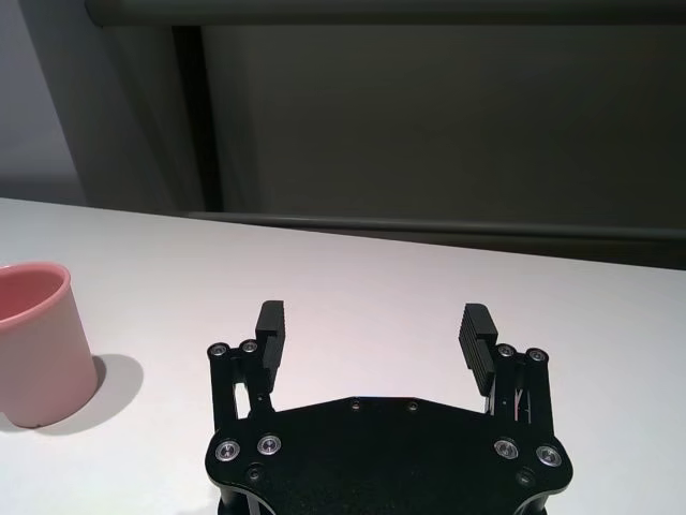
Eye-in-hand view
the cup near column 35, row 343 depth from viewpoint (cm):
22.8
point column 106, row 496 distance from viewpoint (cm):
22.0
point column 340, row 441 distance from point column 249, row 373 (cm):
4.7
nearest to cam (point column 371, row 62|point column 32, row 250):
point column 32, row 250
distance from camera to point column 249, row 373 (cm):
14.0
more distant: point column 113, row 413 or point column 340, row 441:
point column 113, row 413
